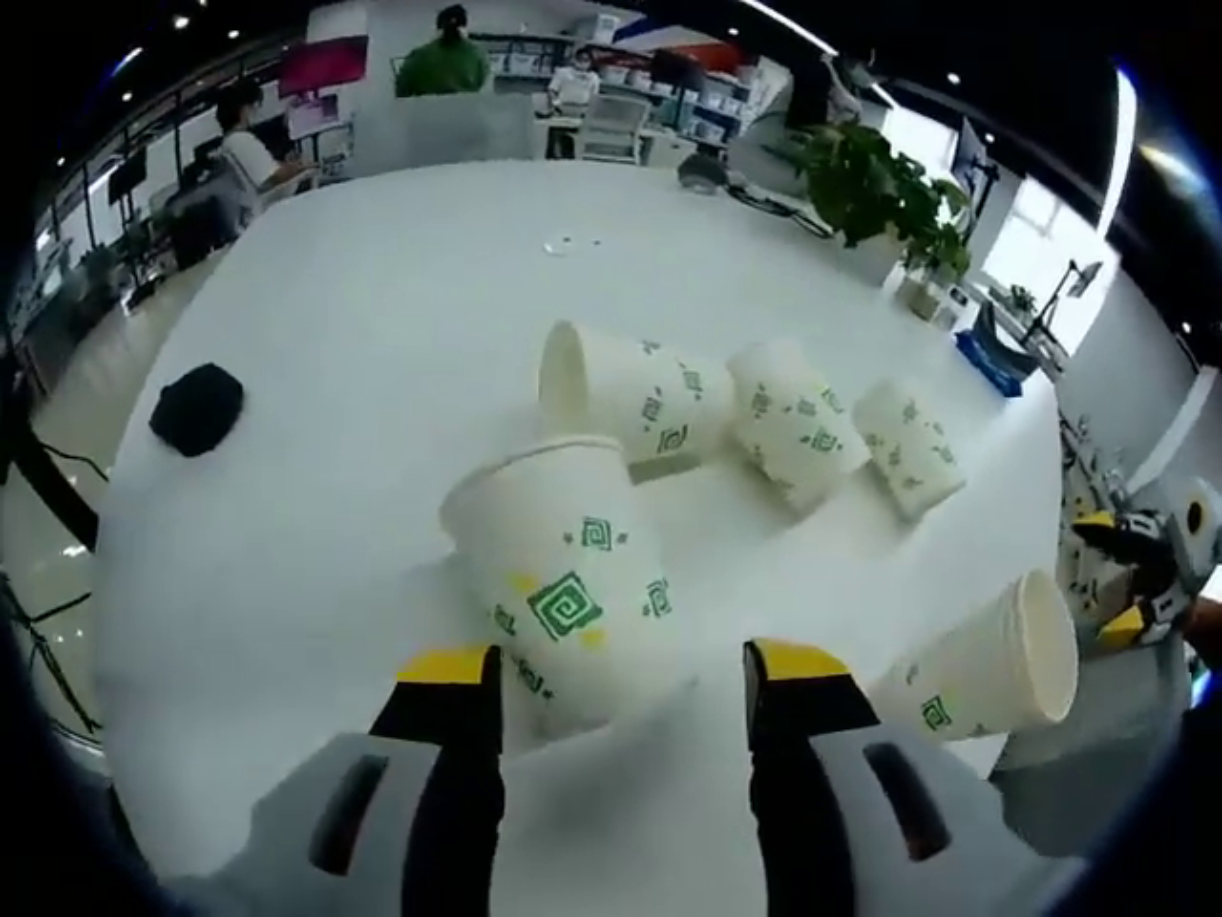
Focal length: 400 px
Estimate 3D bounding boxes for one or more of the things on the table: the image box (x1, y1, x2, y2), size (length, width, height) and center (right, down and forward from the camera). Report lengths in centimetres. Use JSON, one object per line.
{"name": "white paper cup", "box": [441, 437, 684, 737], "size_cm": [7.8, 5.6, 7.1], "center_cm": [-1.4, 4.9, 12.6]}

